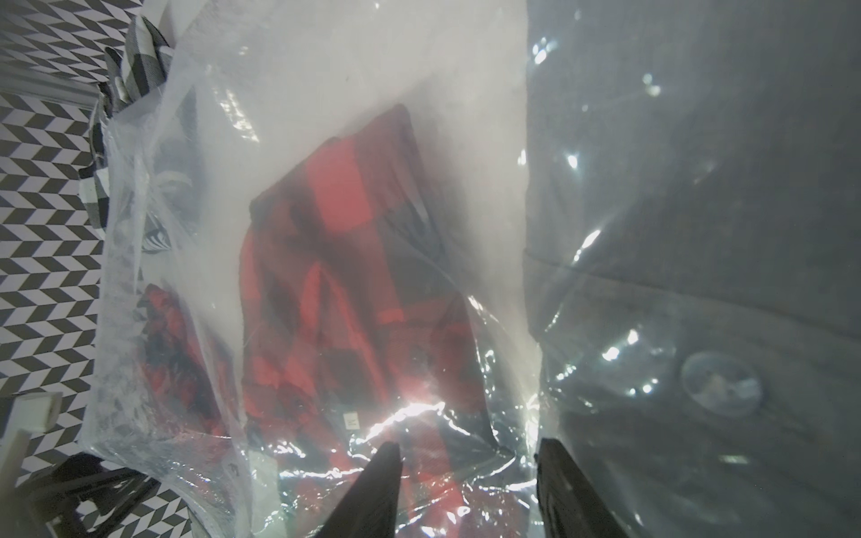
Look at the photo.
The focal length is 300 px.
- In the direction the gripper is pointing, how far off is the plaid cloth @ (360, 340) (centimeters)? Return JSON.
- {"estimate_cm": 4.9}
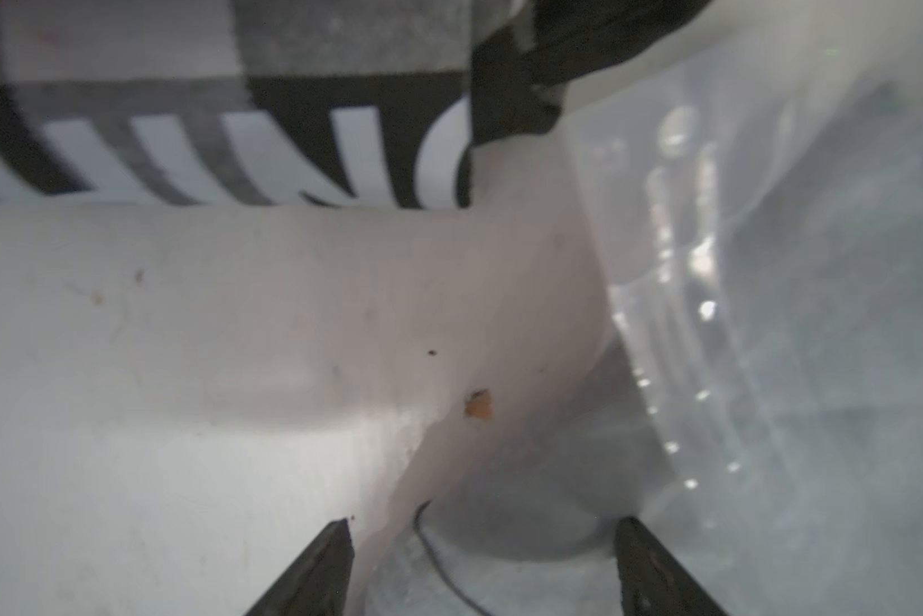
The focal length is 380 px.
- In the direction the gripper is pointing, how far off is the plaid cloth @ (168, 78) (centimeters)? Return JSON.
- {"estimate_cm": 0.8}
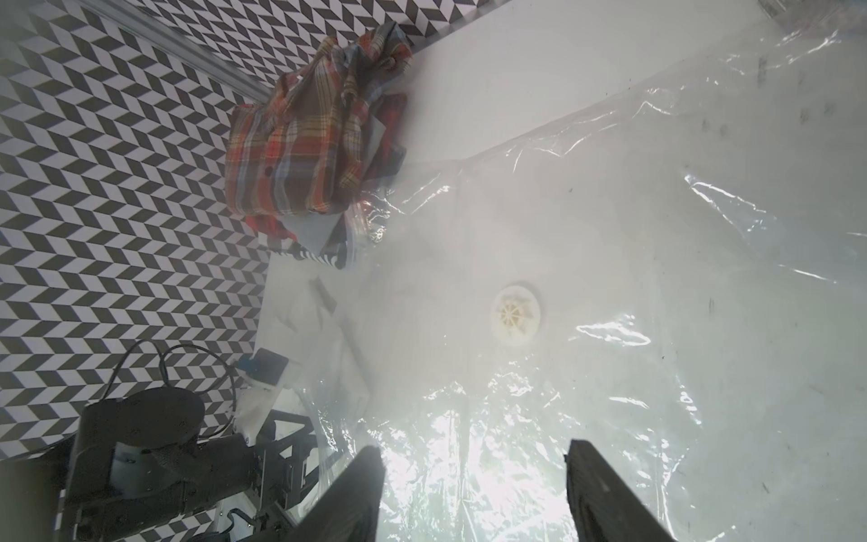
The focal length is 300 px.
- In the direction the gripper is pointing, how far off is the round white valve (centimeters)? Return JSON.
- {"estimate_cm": 18.3}
